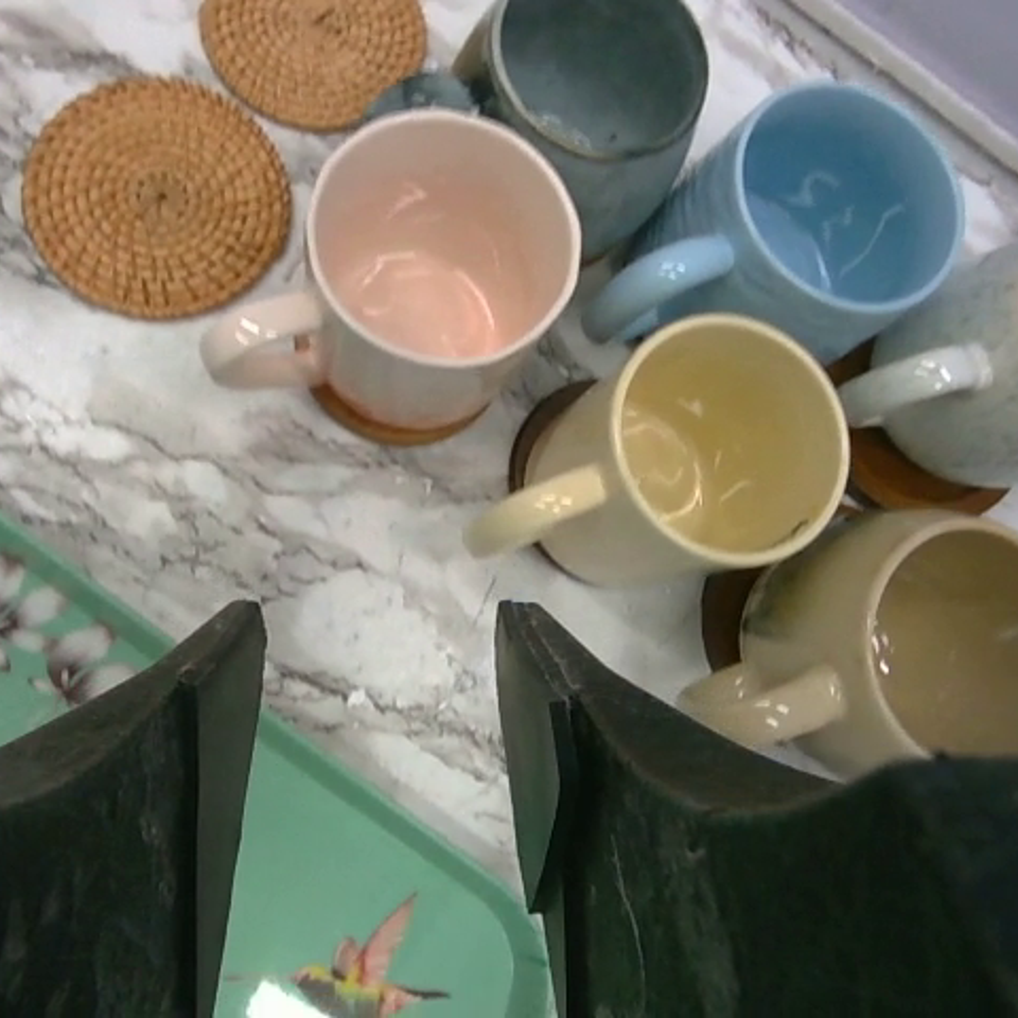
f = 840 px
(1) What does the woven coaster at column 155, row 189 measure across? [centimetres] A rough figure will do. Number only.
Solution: 11
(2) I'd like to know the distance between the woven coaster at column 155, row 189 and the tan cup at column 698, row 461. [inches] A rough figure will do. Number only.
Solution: 10
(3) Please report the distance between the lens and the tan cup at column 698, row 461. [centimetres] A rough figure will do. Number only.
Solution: 35
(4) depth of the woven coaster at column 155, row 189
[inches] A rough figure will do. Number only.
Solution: 14
